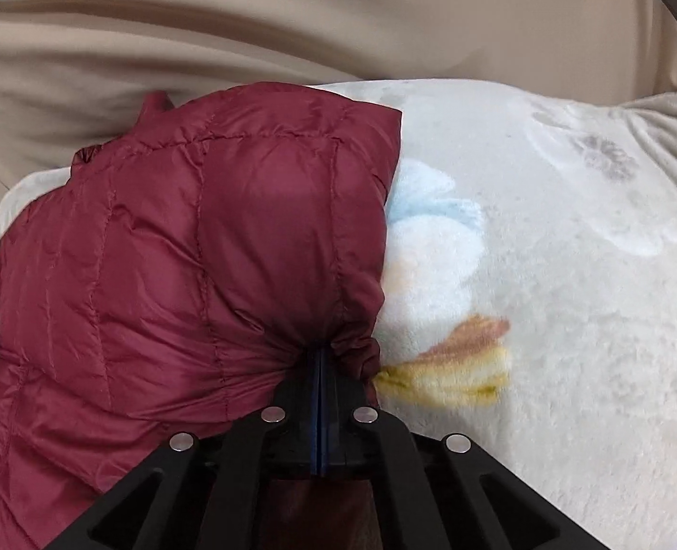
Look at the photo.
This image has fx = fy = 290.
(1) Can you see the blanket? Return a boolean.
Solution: True
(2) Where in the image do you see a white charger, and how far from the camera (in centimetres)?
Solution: I don't see the white charger anywhere in the frame.
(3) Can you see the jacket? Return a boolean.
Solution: True
